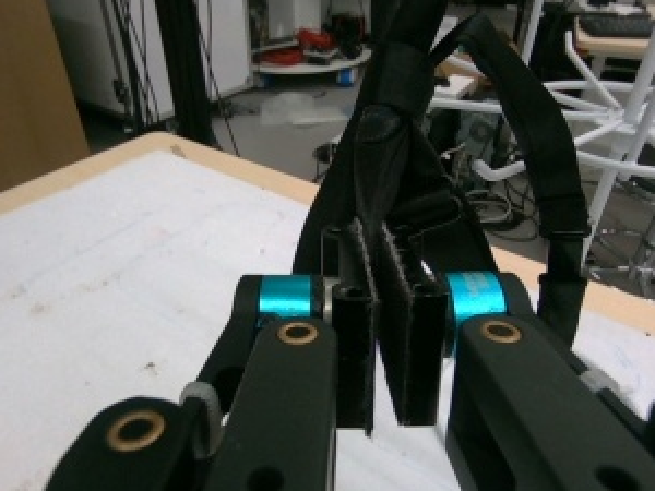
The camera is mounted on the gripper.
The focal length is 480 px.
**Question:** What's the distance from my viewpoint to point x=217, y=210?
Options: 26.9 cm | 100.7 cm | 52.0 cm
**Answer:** 52.0 cm

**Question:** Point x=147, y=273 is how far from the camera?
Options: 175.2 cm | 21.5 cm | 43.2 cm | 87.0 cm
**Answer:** 43.2 cm

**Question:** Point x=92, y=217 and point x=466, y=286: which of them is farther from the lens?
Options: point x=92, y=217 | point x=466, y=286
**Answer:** point x=92, y=217

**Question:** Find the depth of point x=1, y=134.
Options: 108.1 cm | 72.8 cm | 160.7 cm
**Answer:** 160.7 cm

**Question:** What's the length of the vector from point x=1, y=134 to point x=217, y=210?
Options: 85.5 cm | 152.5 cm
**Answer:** 152.5 cm

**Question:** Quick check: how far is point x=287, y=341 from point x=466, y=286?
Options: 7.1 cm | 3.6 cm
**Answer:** 3.6 cm

